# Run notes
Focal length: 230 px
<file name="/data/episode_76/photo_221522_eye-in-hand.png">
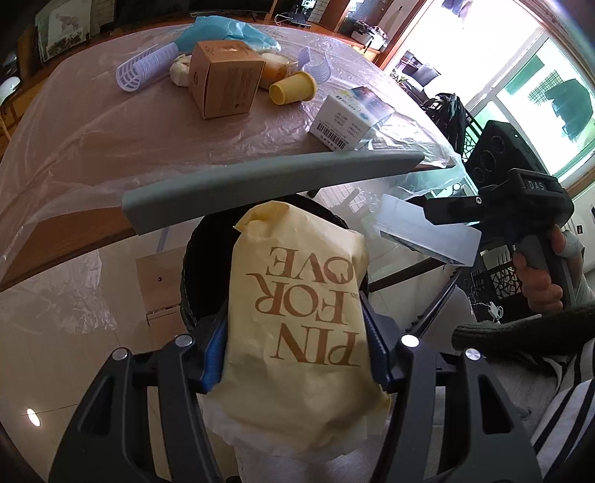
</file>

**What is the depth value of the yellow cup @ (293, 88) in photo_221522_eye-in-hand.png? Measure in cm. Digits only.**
18.3

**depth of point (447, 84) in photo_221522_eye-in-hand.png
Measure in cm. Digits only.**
193.2

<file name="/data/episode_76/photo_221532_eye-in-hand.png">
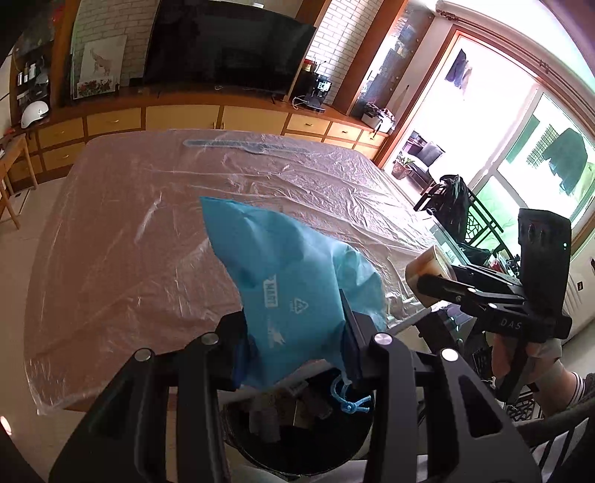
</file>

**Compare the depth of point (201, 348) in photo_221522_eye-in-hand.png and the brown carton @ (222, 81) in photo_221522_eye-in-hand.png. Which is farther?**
brown carton @ (222, 81) in photo_221522_eye-in-hand.png

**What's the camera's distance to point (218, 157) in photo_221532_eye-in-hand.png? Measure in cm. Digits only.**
35.1

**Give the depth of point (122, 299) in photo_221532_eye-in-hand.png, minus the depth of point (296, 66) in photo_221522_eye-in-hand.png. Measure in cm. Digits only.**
-3.4

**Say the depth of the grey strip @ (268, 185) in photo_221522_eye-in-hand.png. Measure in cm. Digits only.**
15.1

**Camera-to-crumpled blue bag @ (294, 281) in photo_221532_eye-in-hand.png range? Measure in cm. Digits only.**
8.2

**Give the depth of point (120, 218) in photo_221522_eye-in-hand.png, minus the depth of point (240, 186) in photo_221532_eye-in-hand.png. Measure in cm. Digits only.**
-20.5

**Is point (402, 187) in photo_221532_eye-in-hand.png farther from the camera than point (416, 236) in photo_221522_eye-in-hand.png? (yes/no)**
Yes.

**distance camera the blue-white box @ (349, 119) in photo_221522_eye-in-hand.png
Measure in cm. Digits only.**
16.1

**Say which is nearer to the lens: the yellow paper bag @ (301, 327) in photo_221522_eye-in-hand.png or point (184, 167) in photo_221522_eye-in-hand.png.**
yellow paper bag @ (301, 327) in photo_221522_eye-in-hand.png

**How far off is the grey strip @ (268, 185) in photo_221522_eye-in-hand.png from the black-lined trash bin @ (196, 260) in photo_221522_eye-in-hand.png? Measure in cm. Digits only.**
14.1

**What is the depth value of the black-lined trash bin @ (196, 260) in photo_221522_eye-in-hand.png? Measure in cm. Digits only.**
24.0

